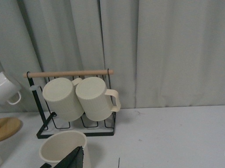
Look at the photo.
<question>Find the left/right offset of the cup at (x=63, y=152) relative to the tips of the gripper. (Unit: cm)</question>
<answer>16.9 cm left.</answer>
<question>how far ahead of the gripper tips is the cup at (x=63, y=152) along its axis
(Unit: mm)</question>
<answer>217 mm.</answer>
